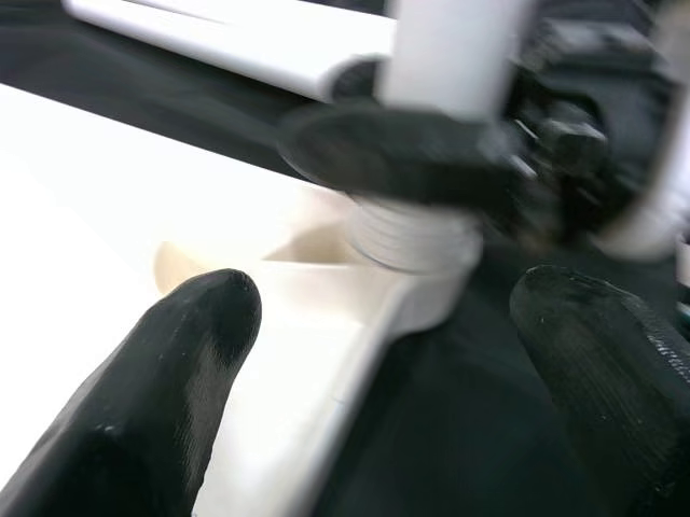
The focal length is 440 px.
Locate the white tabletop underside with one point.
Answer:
[97,206]

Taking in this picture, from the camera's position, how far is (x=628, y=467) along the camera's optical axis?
63 mm

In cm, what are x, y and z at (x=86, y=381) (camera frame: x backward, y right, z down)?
(-6.5, -3.9, 1.9)

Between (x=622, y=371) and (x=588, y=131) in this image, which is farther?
(x=588, y=131)

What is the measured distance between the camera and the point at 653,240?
0.358ft

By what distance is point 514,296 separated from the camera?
9.9cm

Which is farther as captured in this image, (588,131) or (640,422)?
(588,131)

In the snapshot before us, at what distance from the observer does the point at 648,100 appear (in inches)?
4.20

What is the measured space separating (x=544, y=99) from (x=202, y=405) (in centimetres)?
10.9

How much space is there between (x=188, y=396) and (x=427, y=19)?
0.107 m

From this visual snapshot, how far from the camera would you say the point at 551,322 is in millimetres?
82

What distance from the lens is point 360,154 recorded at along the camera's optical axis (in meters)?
0.104

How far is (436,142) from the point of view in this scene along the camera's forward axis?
100 mm

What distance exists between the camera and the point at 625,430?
0.205 feet

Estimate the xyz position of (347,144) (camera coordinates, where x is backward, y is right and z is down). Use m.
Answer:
(-0.105, 0.000, -0.026)

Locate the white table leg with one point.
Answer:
(453, 49)

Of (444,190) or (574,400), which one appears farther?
(444,190)

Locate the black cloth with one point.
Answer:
[453, 430]
